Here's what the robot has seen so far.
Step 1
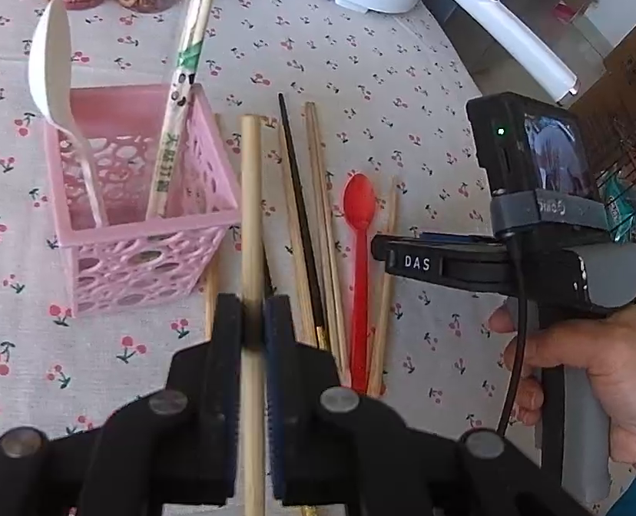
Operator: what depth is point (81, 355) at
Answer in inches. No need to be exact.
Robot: 9
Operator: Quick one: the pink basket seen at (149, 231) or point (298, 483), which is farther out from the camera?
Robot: pink basket seen at (149, 231)
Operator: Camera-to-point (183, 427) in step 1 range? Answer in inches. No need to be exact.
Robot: 3
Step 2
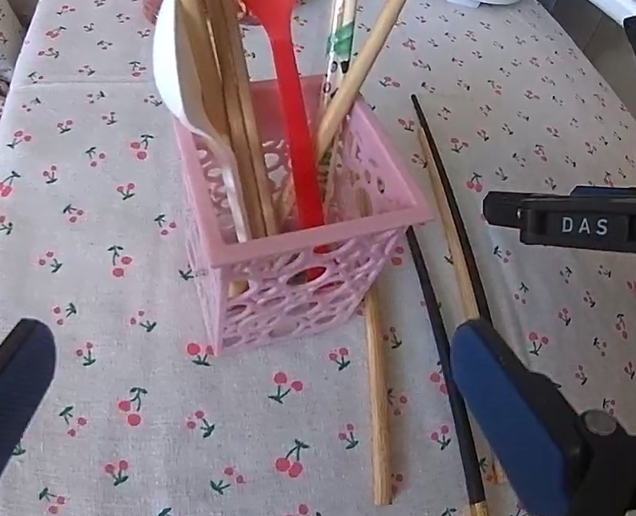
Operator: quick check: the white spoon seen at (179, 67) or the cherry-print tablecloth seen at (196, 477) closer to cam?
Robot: white spoon
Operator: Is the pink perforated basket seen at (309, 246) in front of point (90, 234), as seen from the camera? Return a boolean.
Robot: True
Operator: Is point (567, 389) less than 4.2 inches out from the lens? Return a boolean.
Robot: False
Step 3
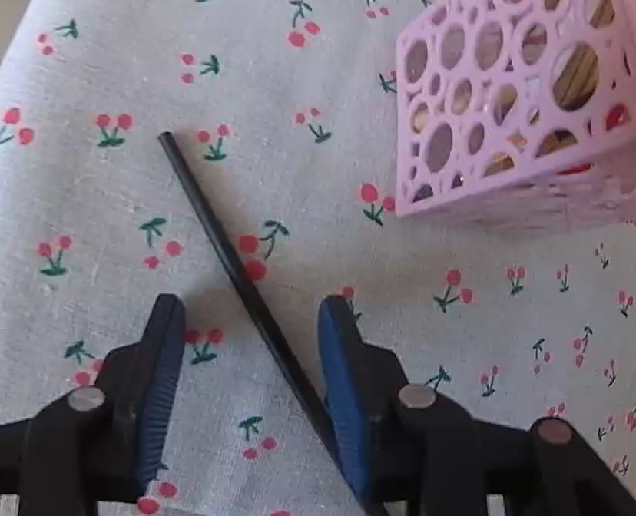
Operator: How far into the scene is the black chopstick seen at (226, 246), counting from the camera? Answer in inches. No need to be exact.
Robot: 5
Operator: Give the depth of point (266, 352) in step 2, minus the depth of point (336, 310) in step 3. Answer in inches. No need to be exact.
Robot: 4
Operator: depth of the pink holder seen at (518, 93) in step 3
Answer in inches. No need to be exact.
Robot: 4
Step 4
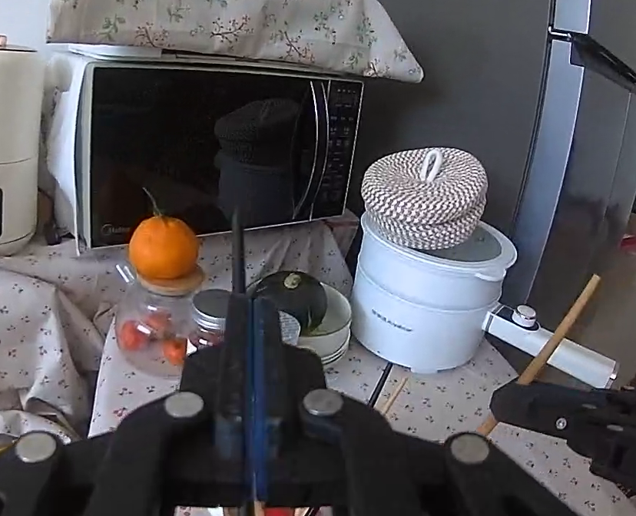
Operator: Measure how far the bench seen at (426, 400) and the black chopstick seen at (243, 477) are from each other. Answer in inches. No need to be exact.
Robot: 23
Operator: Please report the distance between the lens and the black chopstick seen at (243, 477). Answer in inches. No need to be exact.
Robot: 3
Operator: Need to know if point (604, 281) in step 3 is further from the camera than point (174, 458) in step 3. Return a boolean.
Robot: True
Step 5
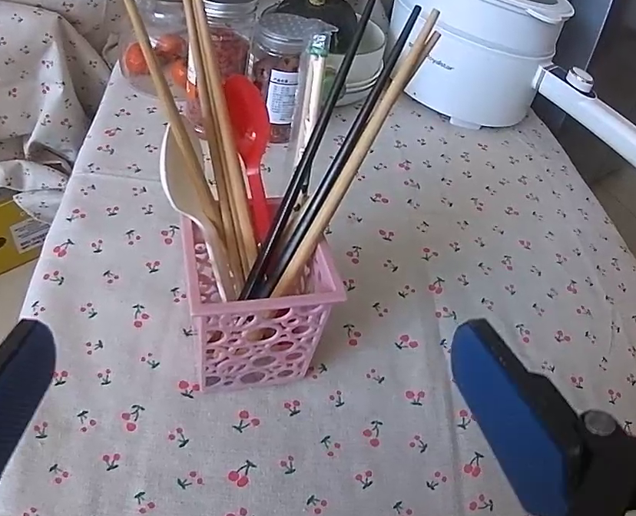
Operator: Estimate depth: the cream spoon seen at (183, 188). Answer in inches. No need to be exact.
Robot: 9
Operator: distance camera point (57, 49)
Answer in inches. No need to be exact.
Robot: 18
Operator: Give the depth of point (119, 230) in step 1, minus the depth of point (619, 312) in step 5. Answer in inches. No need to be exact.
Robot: -9
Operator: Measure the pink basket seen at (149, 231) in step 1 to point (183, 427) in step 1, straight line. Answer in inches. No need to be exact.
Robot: 4
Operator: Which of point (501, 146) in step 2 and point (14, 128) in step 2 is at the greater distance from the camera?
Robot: point (501, 146) in step 2
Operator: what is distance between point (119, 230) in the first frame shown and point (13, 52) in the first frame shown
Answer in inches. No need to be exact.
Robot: 9
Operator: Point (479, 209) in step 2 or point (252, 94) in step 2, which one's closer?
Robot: point (252, 94) in step 2
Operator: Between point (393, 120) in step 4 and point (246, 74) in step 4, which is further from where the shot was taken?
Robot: point (393, 120) in step 4
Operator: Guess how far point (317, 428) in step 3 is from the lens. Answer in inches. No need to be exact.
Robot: 5
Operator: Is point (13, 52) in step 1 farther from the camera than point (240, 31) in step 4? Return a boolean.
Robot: False
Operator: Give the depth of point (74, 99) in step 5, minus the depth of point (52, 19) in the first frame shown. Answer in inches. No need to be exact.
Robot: 16
